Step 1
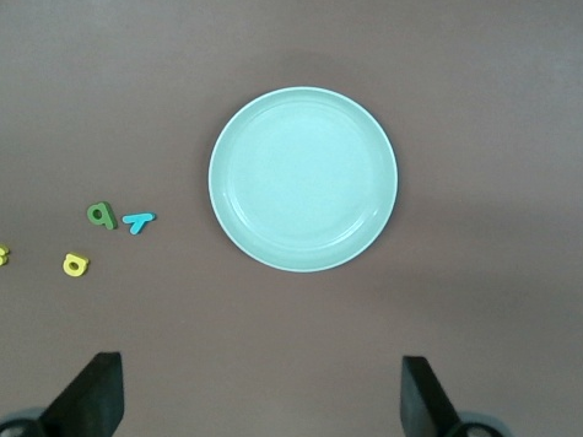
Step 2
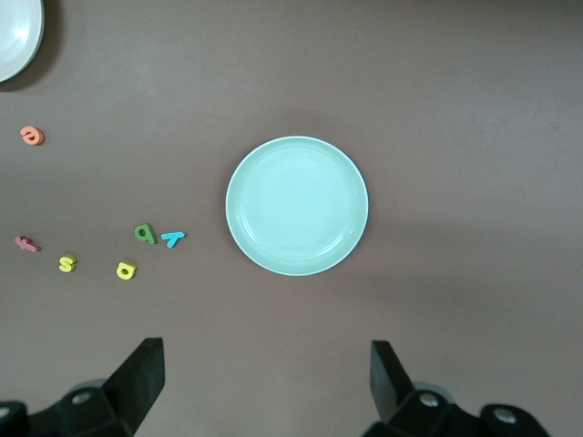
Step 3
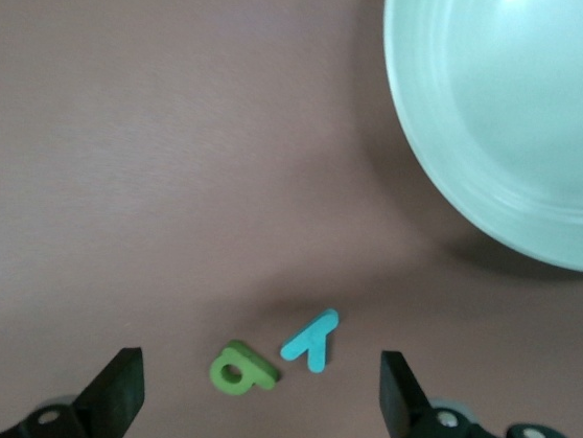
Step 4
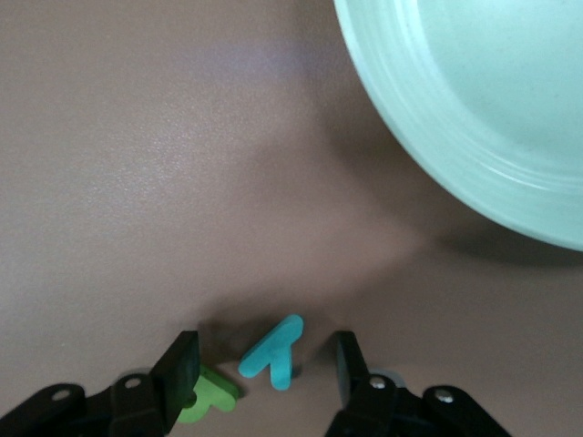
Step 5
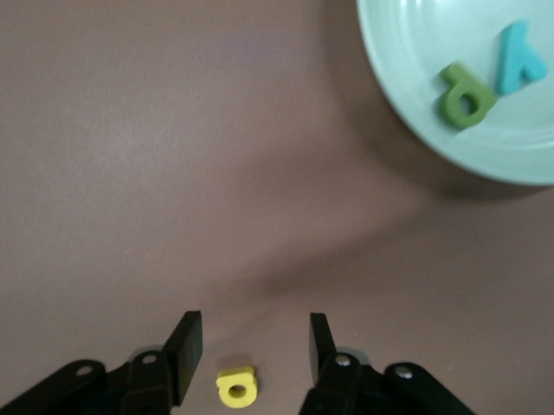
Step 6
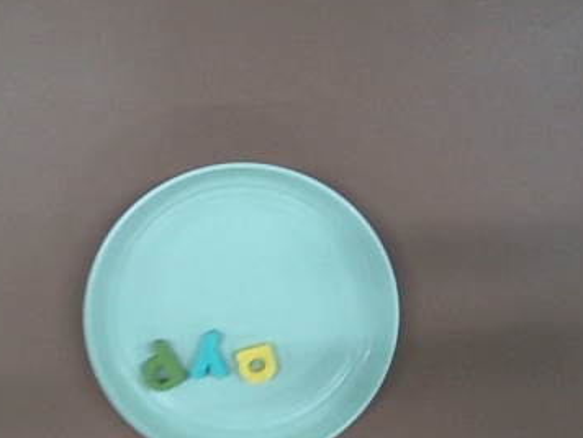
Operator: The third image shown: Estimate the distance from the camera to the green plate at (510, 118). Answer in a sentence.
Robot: Measured from the camera, the green plate at (510, 118) is 175 mm away.
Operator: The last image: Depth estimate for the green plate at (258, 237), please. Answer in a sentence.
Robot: The green plate at (258, 237) appears at a camera distance of 407 mm.
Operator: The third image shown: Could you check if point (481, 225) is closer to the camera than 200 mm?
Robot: Yep.
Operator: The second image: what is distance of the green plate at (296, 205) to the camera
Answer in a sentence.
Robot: The distance from the camera to the green plate at (296, 205) is 509 mm.
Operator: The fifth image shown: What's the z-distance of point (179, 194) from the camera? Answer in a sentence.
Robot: The distance from the camera to point (179, 194) is 197 mm.
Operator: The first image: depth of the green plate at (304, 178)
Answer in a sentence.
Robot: The camera depth at the green plate at (304, 178) is 516 mm.
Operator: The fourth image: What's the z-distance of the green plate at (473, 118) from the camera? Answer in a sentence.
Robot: From the lens, the green plate at (473, 118) is about 122 mm away.
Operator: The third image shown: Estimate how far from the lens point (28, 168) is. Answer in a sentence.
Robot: Along the camera's viewing axis, point (28, 168) is 207 mm out.
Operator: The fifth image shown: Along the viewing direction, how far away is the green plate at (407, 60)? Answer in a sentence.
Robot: The camera sees the green plate at (407, 60) at a depth of 172 mm.
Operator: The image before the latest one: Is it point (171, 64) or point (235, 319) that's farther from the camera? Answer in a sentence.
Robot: From the camera's viewpoint, the farther of point (171, 64) and point (235, 319) is point (235, 319).
